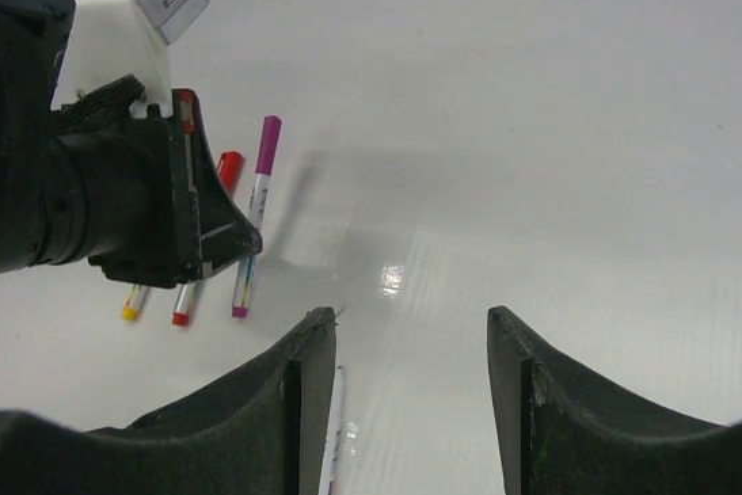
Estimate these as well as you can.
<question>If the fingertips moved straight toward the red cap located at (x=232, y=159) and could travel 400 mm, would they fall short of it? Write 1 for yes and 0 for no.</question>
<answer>0</answer>
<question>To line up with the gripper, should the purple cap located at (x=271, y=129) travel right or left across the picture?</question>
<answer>Right.</answer>
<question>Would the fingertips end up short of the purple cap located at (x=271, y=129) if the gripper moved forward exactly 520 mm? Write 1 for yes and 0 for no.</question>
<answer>0</answer>
